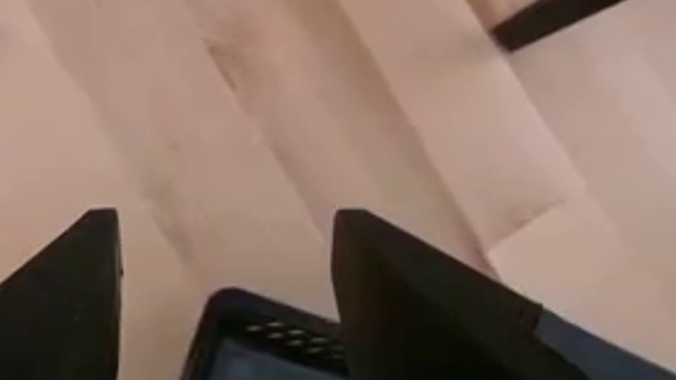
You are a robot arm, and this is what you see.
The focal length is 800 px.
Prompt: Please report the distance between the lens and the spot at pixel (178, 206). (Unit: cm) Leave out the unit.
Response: 27.1

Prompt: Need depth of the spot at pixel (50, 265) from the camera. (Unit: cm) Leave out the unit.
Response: 8.3

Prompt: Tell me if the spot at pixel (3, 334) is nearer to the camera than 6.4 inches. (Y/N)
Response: Y.

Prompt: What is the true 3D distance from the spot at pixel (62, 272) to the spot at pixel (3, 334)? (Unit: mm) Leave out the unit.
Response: 15

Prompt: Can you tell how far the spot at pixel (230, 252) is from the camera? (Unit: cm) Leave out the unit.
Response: 27.5

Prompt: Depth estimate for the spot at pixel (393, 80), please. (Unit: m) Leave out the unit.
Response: 0.294

